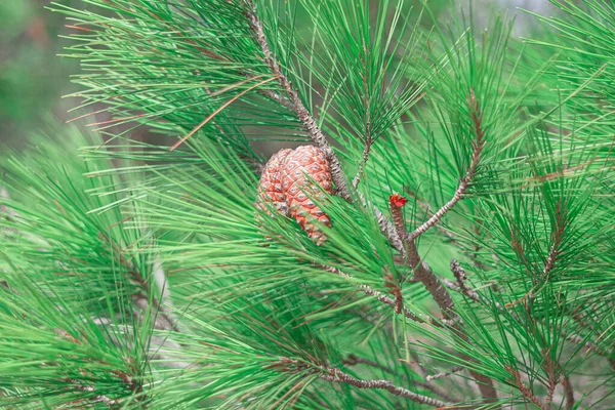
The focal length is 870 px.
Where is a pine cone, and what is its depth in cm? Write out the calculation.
Location: (304, 188)
Edges: (302, 146), (318, 244)
Apparent span = sqrt((318 - 302)^2 + (244 - 146)^2) = 99 px
Physical span ≈ 7.2 cm
Distance from the camera = focal length * physical span / apparent span = 870 * 7.2 / 99 = 63.3 cm
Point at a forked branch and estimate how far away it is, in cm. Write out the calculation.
Location: (467, 174)
Edges: (411, 241), (482, 112)
Apparent span = sqrt((482 - 411)^2 + (241 - 112)^2) = 147 px
Physical span ≈ 10.9 cm
Distance from the camera = focal length * physical span / apparent span = 870 * 10.9 / 147 = 64.5 cm
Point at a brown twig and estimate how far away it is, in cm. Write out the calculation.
Location: (439, 296)
Edges: (390, 200), (492, 399)
Apparent span = sqrt((492 - 390)^2 + (399 - 200)^2) = 224 px
Physical span ≈ 18.4 cm
Distance from the camera = focal length * physical span / apparent span = 870 * 18.4 / 224 = 71.5 cm
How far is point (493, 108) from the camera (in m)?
0.63
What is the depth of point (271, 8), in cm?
71.1
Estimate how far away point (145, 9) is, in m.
0.65
